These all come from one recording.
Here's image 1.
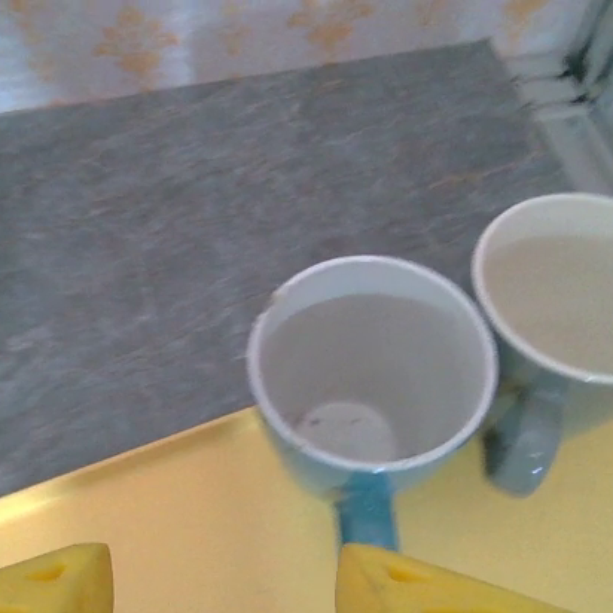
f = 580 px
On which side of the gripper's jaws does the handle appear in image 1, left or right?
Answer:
right
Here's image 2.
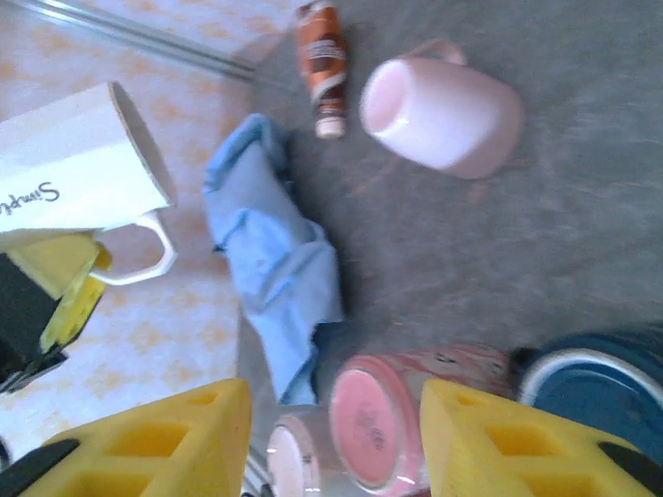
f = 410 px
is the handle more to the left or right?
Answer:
left
